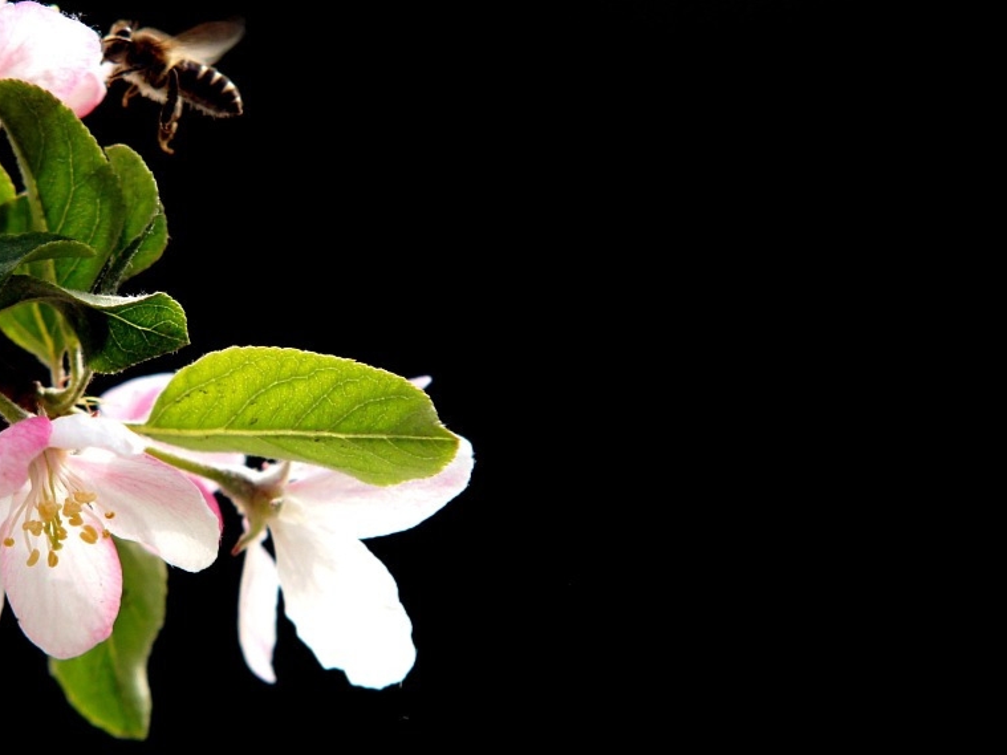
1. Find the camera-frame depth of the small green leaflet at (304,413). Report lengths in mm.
227 millimeters
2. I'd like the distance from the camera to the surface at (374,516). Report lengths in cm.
24.8 centimeters
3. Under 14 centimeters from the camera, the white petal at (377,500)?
nope
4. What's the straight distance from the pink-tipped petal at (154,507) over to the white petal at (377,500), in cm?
2.8 centimeters
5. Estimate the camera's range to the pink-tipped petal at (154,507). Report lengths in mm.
235 millimeters
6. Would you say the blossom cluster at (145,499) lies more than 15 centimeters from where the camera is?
yep
